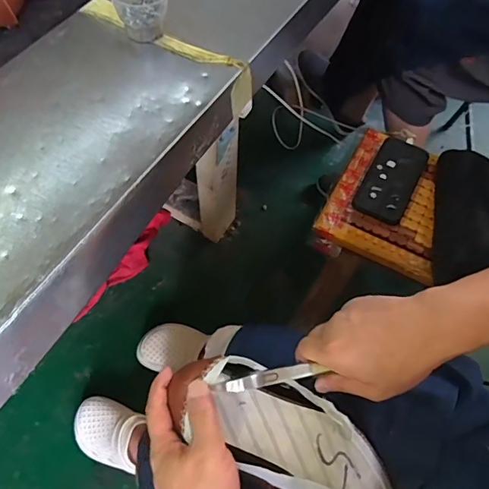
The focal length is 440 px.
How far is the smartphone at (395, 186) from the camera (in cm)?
73.5
